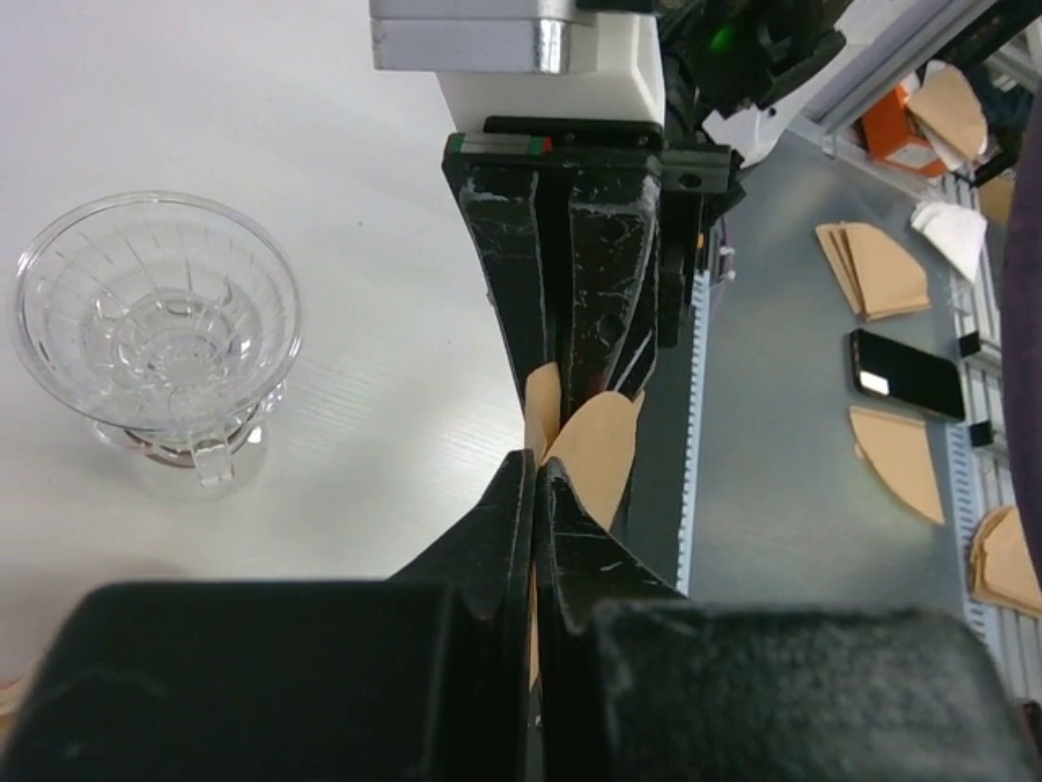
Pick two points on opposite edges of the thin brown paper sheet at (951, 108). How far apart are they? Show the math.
True size ≈ 11.2 cm
Edge pixels: (925, 82), (984, 141)
Size in pixels = √((984 - 925)² + (141 - 82)²) = 83 px
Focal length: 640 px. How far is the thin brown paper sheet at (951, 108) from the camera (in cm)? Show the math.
Depth = focal length × true size / size in pixels = 640 × 11.2 / 83 = 86.4 cm
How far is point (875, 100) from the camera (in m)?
0.805
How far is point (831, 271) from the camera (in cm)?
76.0
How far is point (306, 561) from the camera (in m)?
0.437
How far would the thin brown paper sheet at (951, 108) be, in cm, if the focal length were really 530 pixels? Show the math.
Depth = focal length × true size / size in pixels = 530 × 11.2 / 83 = 71.5 cm
